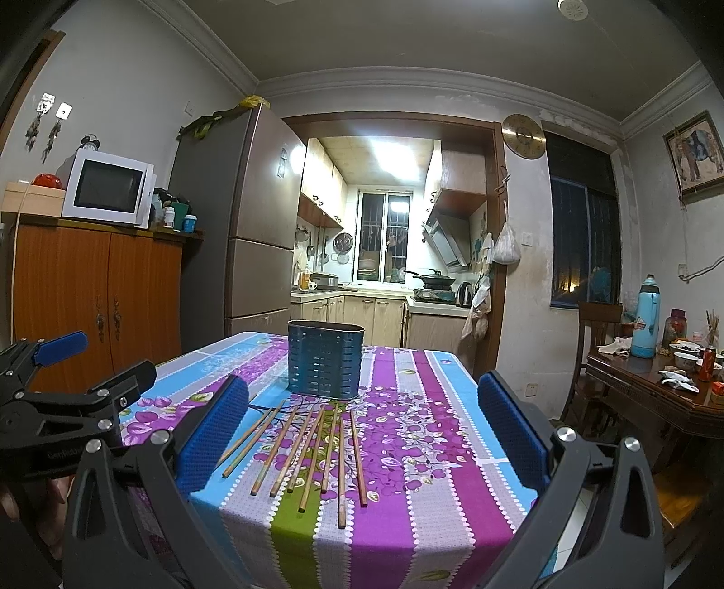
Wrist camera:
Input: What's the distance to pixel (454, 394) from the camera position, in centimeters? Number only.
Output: 56.9
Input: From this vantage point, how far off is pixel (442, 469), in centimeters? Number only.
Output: 30.8
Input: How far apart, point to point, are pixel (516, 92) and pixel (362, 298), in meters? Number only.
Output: 2.842
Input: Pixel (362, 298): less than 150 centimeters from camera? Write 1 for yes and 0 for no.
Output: 0
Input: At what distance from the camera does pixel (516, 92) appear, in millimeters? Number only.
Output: 1401
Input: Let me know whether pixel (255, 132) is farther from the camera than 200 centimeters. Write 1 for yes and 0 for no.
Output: 0
